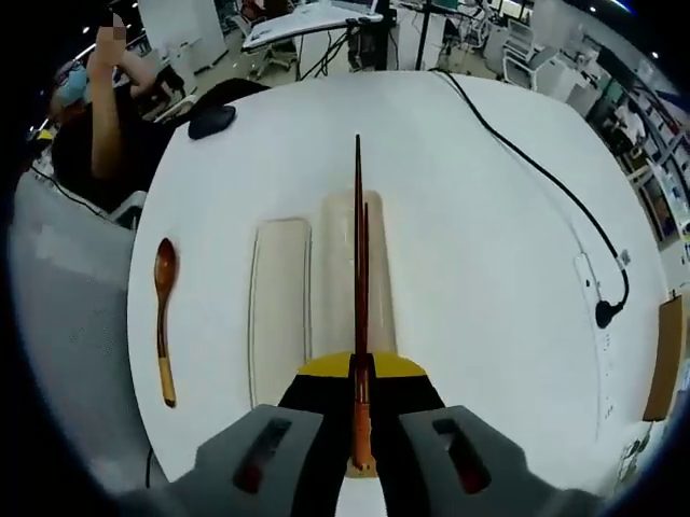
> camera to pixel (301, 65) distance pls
Approximately 1404 mm
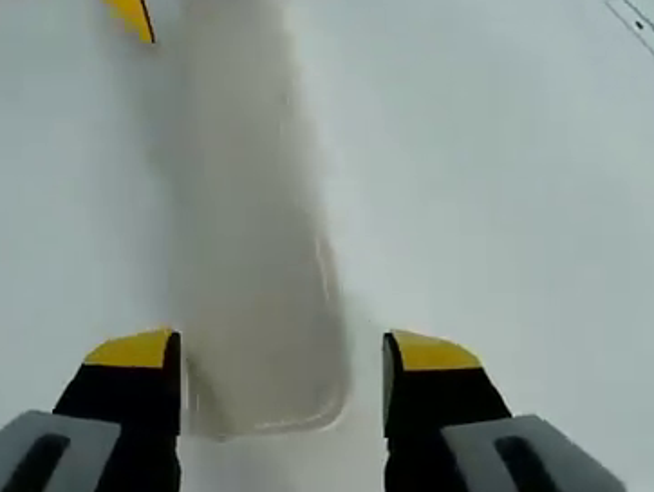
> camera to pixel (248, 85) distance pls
Approximately 183 mm
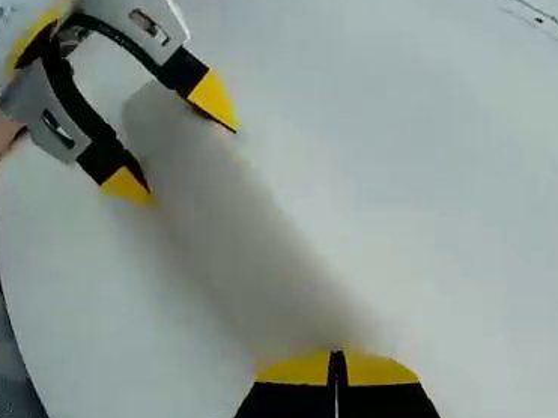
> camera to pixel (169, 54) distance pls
Approximately 144 mm
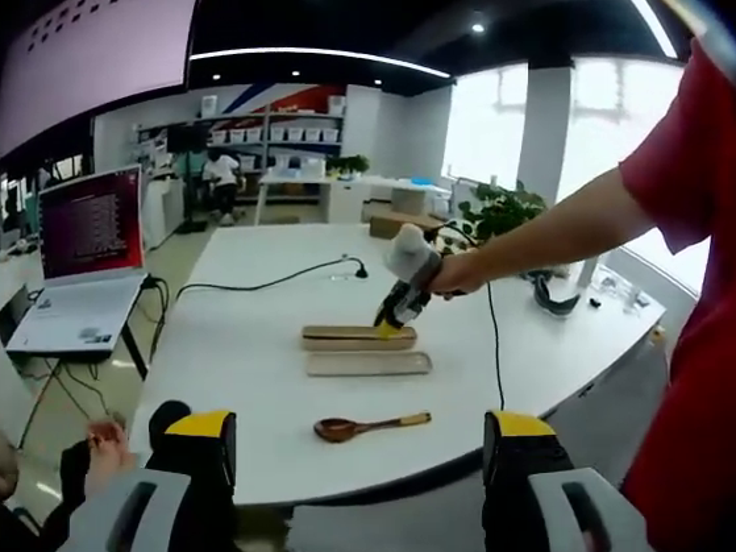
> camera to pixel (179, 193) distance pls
Approximately 3608 mm
